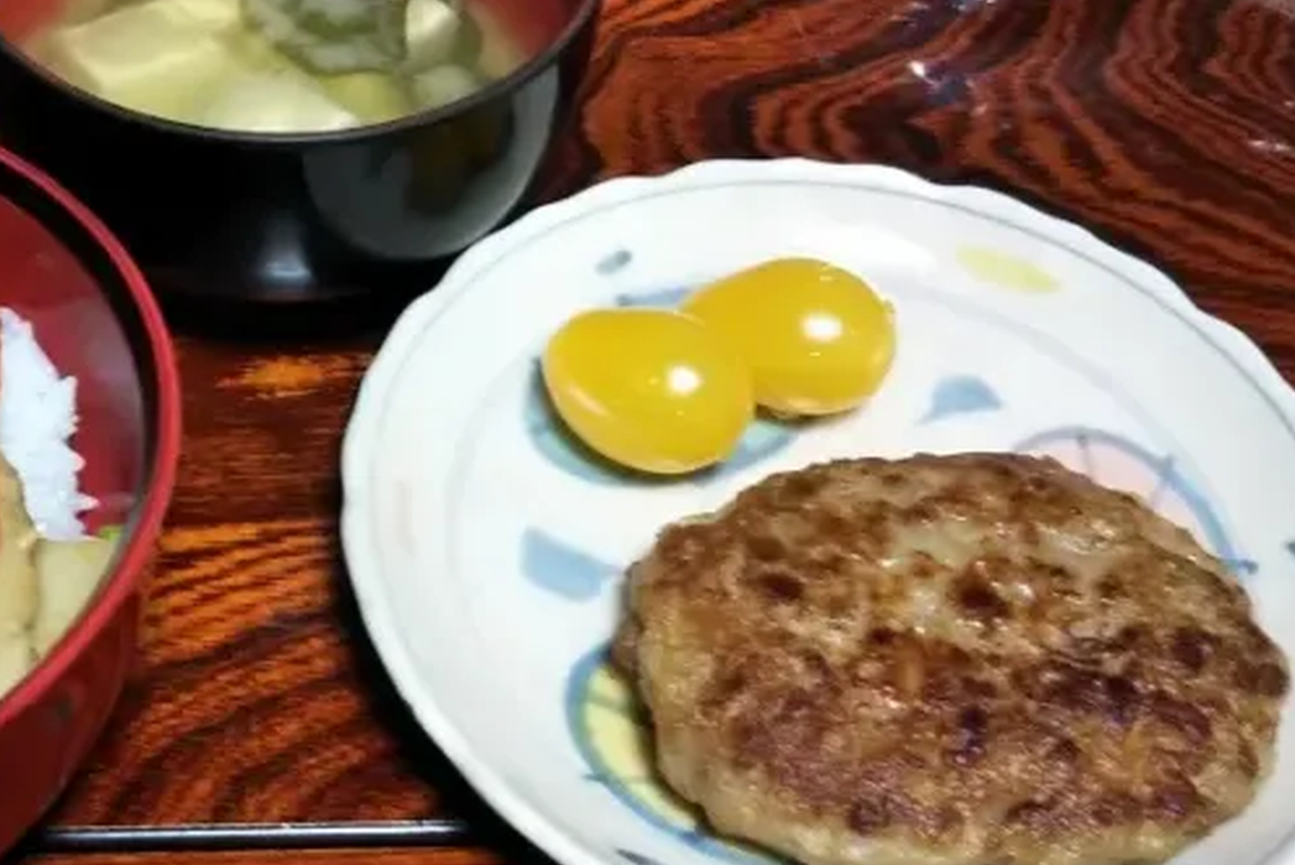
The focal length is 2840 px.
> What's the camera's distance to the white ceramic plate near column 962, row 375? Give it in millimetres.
About 526 millimetres.
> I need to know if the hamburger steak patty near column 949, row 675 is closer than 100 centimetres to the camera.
Yes.
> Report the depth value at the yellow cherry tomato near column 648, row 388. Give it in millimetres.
About 500 millimetres.
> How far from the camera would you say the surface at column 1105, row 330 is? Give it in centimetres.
About 52.2 centimetres.
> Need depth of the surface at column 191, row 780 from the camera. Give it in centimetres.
About 46.2 centimetres.
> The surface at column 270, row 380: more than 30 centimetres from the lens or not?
Yes.
